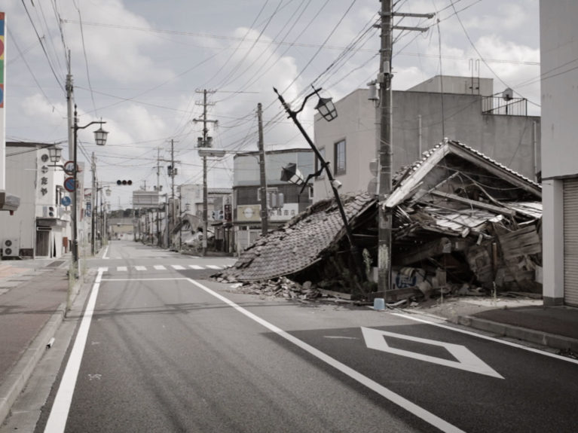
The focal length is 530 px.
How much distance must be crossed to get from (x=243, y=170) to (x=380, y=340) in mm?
48132

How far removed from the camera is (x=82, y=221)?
46.1 meters

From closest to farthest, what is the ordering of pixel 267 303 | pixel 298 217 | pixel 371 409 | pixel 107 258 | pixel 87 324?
1. pixel 371 409
2. pixel 87 324
3. pixel 267 303
4. pixel 298 217
5. pixel 107 258

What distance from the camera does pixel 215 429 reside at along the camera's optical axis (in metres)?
4.62

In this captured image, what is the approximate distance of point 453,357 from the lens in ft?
25.2

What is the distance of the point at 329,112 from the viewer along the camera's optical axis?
50.6 feet

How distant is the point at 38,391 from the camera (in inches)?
231

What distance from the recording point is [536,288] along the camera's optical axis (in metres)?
14.7

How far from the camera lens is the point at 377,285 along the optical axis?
15.5 metres

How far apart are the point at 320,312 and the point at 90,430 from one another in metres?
8.56

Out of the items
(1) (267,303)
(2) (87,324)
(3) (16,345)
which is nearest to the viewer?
(3) (16,345)

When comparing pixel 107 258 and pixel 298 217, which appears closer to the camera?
pixel 298 217

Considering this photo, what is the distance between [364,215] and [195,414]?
12.5 meters

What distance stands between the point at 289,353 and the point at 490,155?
2297cm

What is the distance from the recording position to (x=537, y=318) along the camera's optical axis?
10291mm

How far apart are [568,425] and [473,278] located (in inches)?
439

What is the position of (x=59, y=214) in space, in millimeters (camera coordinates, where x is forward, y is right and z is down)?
(43133, -18930, -188)

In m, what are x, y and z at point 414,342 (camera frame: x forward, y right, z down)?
(8.80, 2.05, 2.05)

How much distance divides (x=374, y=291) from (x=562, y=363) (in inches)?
318

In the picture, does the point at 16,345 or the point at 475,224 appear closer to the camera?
the point at 16,345

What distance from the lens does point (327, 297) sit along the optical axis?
16240mm

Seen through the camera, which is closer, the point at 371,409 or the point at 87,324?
the point at 371,409

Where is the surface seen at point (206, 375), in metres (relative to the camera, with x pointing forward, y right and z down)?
(6.46, -1.01, 1.94)
